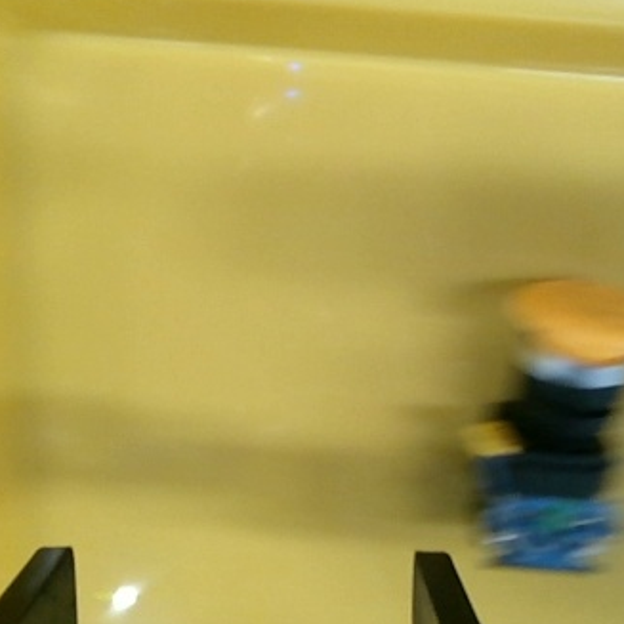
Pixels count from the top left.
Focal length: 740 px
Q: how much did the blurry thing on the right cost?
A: can't tell from a photo
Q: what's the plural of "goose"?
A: geese
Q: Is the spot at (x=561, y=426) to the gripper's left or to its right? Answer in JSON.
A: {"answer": "right"}
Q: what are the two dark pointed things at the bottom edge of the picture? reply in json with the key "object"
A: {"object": "gripper fingers"}
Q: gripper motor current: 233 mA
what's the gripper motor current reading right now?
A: 233 mA
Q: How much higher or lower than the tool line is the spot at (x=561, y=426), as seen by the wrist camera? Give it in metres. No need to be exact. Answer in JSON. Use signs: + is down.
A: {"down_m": -0.03}
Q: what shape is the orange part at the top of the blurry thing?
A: it looks rounded, roughly like an oval.
